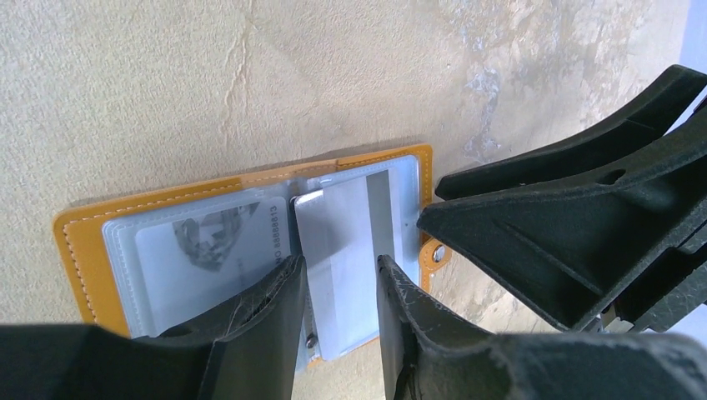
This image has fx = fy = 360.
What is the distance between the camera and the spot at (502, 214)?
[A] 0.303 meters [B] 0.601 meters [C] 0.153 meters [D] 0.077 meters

[C] 0.153 meters

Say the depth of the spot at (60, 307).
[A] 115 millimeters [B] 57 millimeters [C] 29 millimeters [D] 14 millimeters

[A] 115 millimeters

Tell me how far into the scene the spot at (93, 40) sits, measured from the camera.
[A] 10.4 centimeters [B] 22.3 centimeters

[A] 10.4 centimeters

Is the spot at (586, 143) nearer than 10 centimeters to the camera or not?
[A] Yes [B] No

[B] No

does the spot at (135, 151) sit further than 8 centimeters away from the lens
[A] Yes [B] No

[A] Yes

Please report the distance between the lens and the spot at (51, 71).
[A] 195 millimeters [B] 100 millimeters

[B] 100 millimeters

